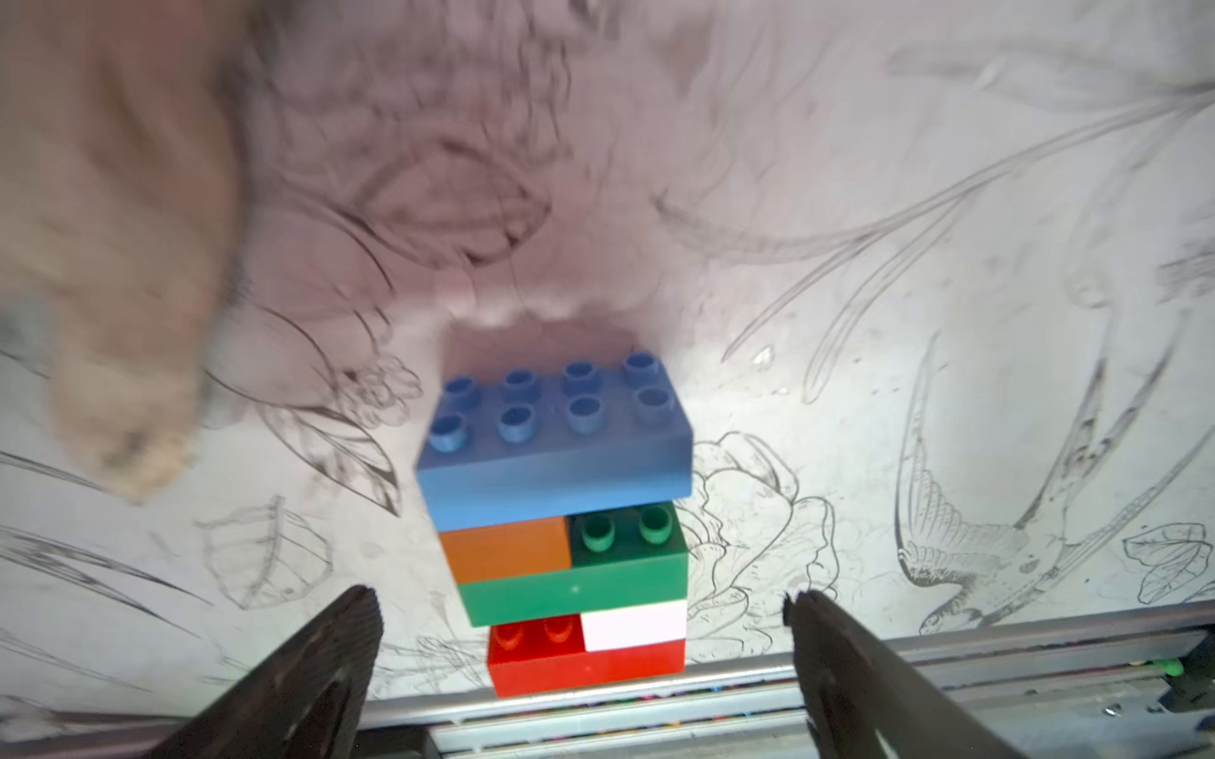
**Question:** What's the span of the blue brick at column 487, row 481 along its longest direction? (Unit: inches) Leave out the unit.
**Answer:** 2.5

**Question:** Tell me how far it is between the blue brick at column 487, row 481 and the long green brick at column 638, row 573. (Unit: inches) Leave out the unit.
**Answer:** 2.0

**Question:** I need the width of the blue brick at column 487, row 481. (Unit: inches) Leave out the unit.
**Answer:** 1.4

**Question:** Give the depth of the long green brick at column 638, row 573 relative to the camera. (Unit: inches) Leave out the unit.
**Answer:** 4.6

